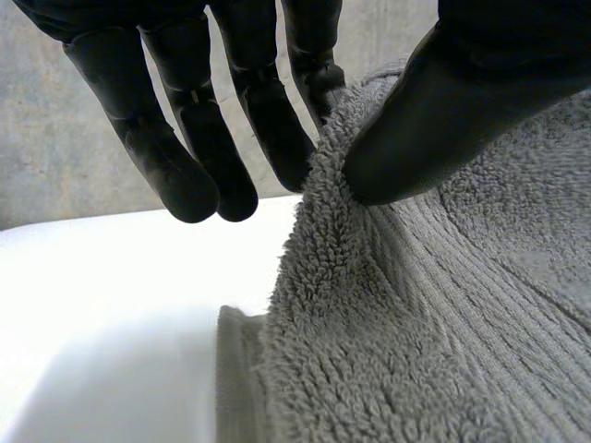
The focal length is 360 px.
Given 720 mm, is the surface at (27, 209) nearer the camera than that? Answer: Yes.
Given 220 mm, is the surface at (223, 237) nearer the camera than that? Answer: No.
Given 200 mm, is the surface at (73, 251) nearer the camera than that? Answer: No.
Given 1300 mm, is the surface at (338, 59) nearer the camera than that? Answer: Yes.
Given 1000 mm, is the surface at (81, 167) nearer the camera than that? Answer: Yes.
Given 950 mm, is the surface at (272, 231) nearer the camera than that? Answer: Yes.
